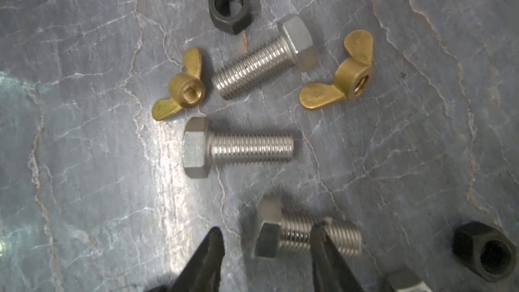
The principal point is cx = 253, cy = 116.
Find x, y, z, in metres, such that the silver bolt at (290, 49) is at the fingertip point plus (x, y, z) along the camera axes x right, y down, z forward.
0.013, -0.078, 0.009
